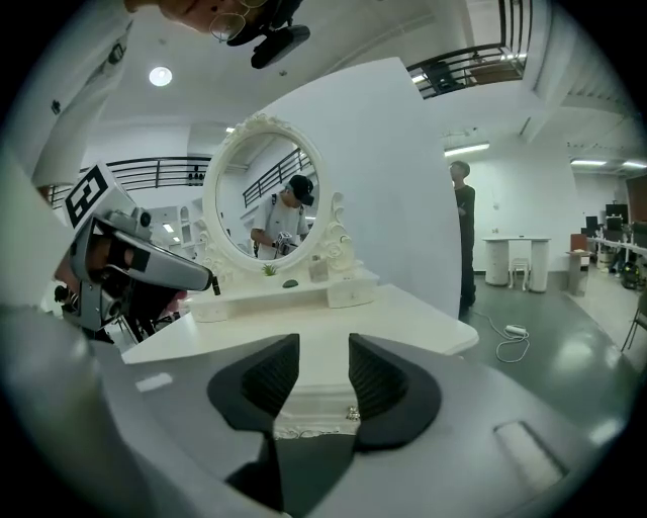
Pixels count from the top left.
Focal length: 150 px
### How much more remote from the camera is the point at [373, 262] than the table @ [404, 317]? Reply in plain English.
The range offset of the point at [373, 262] beyond the table @ [404, 317] is 386 mm.

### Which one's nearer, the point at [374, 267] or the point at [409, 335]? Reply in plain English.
Between the point at [374, 267] and the point at [409, 335], the one more in the foreground is the point at [409, 335].

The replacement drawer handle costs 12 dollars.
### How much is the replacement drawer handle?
The replacement drawer handle costs 12 dollars.

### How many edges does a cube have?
A cube has twelve edges.

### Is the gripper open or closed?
Open

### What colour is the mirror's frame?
The mirror's frame is white.

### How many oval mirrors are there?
One

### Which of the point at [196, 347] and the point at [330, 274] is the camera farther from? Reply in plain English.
In this photo, of the point at [196, 347] and the point at [330, 274], the more distant one is the point at [330, 274].

